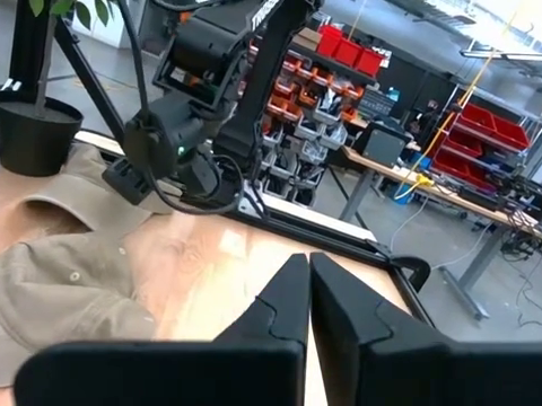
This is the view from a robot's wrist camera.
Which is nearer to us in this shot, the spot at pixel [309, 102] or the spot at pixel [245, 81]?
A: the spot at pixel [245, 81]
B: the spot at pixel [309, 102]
A
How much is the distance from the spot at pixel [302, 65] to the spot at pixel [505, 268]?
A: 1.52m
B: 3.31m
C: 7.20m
B
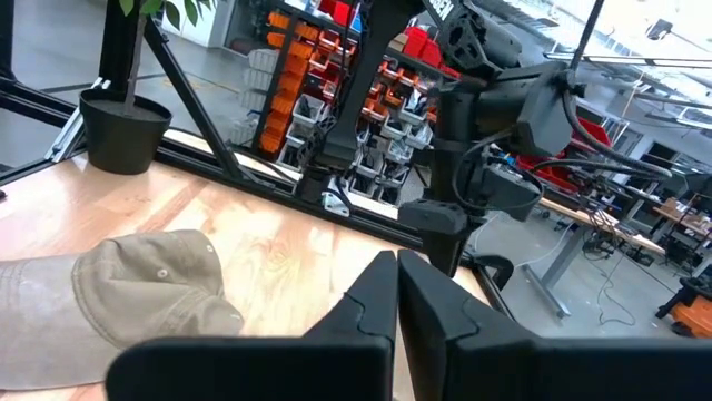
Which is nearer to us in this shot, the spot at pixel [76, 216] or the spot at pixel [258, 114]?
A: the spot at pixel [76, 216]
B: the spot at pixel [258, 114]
A
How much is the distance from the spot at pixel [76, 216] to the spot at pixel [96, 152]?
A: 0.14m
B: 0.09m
A
